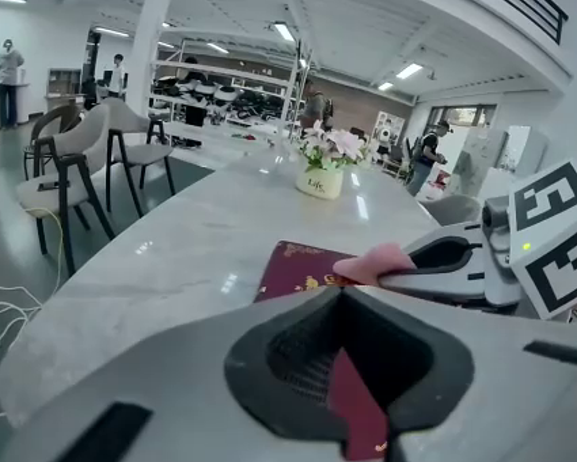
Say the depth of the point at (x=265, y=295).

The camera is 8.3 in from the point at (x=265, y=295).

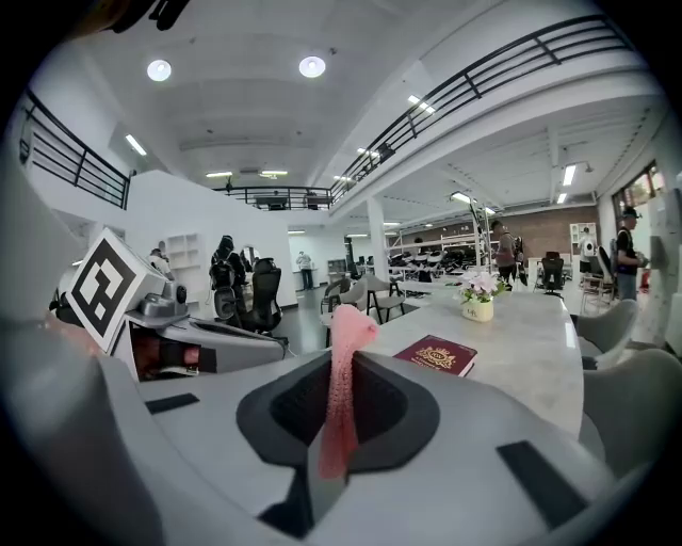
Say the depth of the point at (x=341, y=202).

The camera is 175.7 in from the point at (x=341, y=202).

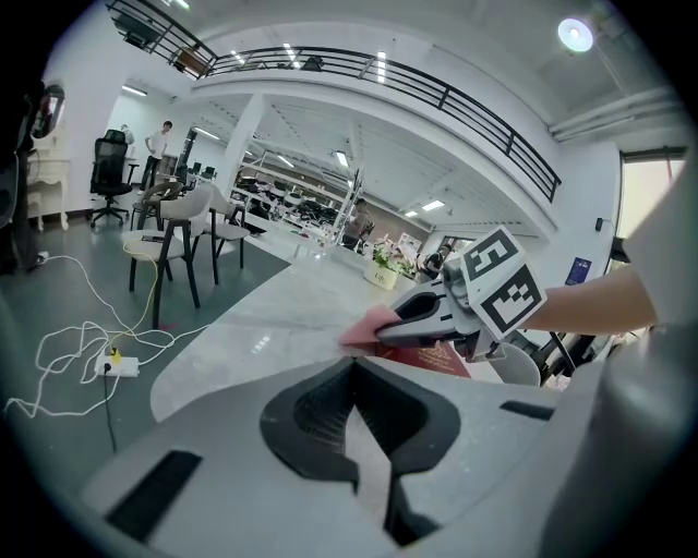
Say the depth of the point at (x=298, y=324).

The camera is 9.6 in from the point at (x=298, y=324).

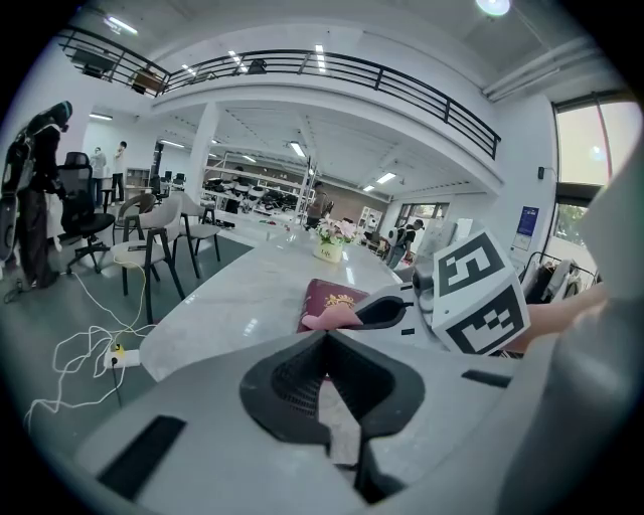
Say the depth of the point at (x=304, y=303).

The camera is 11.7 in from the point at (x=304, y=303).

